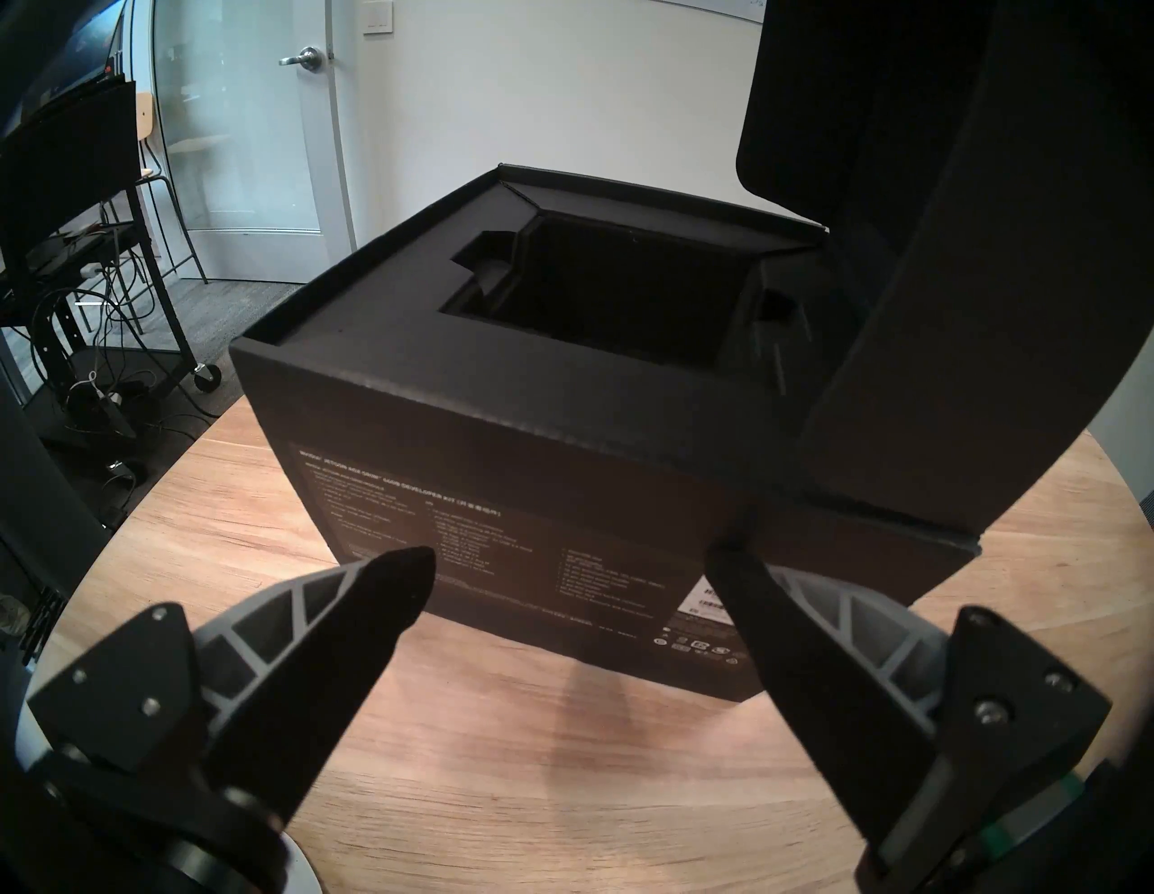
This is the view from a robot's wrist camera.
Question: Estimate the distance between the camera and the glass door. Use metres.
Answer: 1.548 meters

